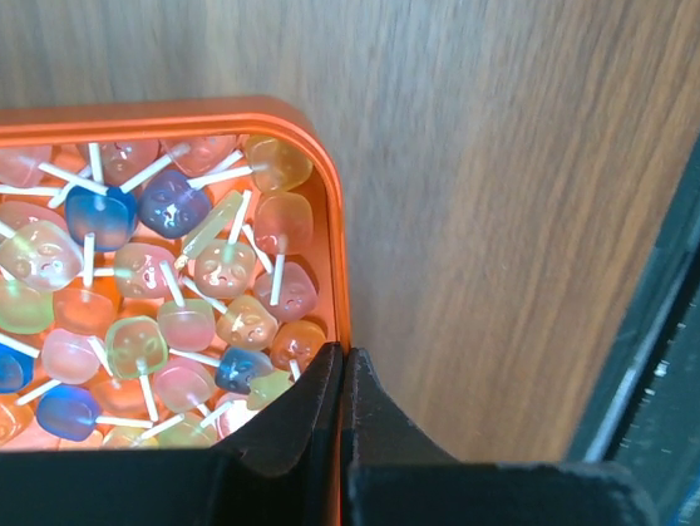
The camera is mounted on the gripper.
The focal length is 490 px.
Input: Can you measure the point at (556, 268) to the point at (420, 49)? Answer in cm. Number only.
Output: 10.8
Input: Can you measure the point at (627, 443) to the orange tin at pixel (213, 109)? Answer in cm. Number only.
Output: 26.5
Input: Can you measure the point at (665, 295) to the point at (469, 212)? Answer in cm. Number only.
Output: 11.4
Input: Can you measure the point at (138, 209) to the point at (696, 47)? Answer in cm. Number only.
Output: 21.2
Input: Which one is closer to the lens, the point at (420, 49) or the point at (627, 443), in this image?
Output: point at (420, 49)
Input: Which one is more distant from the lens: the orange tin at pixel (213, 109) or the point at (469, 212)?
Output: point at (469, 212)
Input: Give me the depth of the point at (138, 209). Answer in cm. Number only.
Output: 16.3
